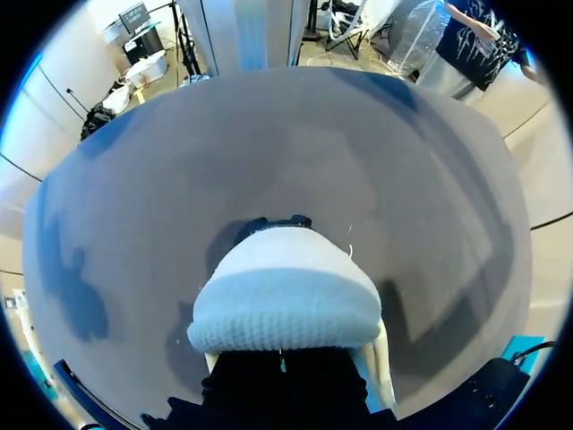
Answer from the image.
From the camera's point of view, is the point at (400, 99) or the point at (219, 187) farther away? Tell me briefly. Farther: the point at (400, 99)
What's the distance from my viewpoint to the point at (202, 268)? [inches] Answer in a sentence. It's about 5.5 inches away.
I'd like the distance from the camera to the point at (352, 161). [inches] Tell me briefly. About 6.6 inches.
Depth to the point at (218, 85), please. [inches] Tell me briefly. Around 7.3 inches.
Range to the point at (341, 192)? [inches] Tell me briefly. 6.3 inches from the camera.
